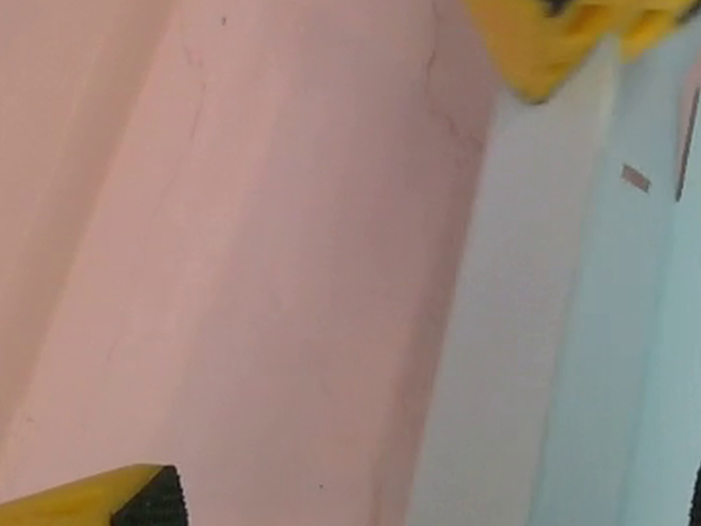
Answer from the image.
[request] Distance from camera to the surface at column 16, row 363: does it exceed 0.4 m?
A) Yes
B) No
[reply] A)
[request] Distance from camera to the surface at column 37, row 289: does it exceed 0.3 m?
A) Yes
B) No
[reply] A)
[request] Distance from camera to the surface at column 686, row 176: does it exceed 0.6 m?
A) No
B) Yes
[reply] A)
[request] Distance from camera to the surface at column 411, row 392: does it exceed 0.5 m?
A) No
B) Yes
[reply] A)
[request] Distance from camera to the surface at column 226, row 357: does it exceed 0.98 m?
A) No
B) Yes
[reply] A)
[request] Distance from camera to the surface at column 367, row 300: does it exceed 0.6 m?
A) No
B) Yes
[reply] A)
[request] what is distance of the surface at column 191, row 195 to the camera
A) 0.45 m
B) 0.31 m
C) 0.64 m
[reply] A)
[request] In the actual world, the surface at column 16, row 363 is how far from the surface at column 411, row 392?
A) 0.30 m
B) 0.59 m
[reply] A)
